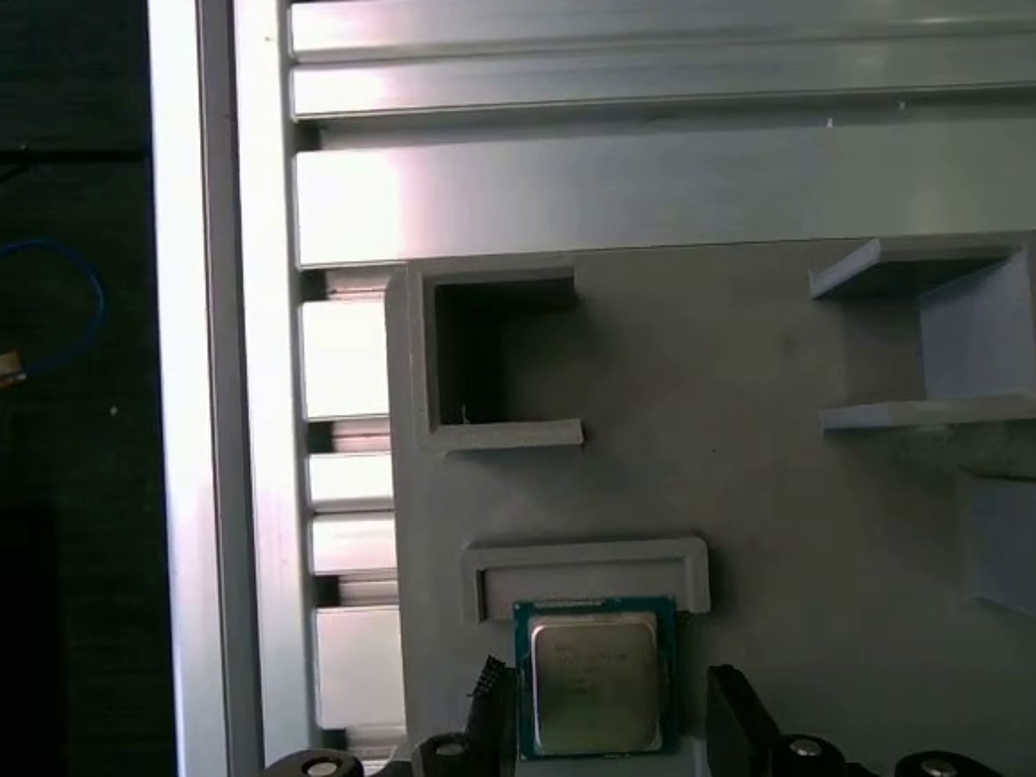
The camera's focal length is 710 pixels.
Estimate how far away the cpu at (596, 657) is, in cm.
16.0
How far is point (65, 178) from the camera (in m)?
1.05
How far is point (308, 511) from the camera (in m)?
0.18
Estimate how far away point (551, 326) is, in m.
0.18
